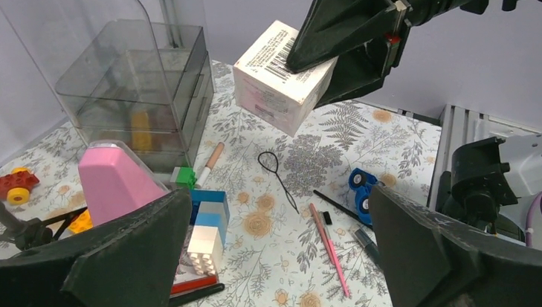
As the crow flies, the surface at (367, 88) to the surface at (195, 47) is 38.1 cm.
As the crow flies, the surface at (317, 169) to the surface at (357, 264) is 18.2 cm.
As the crow flies, the surface at (337, 207) to the surface at (307, 132) is 18.3 cm.
In this photo, of the surface at (337, 207) and the surface at (307, 132), the more distant one is the surface at (307, 132).
The camera sees the surface at (195, 47) at a depth of 56.4 cm.
The distance from the camera to the surface at (367, 88) is 28.0 cm.
Looking through the camera, the surface at (163, 146) is about 51.5 cm away.
